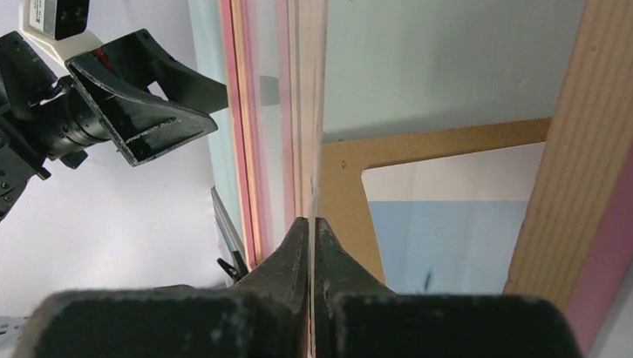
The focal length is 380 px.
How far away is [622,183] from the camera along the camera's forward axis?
8.3 centimetres

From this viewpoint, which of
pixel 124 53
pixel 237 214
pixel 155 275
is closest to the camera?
pixel 124 53

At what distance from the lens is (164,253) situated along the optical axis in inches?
33.13

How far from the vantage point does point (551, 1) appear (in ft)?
0.31

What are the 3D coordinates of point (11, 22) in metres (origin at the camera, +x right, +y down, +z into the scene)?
(-0.457, -0.235, 0.554)

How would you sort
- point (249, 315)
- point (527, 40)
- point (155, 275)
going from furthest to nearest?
point (155, 275) > point (527, 40) > point (249, 315)

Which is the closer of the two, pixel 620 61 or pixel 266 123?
pixel 620 61

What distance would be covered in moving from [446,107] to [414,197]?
3.9cm

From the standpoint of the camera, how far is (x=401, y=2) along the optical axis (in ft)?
0.47

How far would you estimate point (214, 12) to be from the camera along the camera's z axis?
0.44 metres

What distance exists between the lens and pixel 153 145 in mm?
335

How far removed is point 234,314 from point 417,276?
142 millimetres

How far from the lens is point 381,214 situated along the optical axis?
0.18 m

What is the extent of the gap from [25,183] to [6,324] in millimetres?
212

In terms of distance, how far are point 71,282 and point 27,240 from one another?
5.05 inches

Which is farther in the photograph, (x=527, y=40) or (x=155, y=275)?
(x=155, y=275)

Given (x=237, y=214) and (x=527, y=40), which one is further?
(x=237, y=214)

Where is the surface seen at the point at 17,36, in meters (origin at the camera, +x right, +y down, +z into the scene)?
(-0.277, -0.133, 0.343)

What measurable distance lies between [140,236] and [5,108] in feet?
1.63

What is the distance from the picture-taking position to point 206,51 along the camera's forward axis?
0.55 meters

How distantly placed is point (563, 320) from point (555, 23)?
0.289ft

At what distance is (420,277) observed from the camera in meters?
0.16

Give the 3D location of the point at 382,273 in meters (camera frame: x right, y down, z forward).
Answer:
(0.033, 0.048, 0.190)
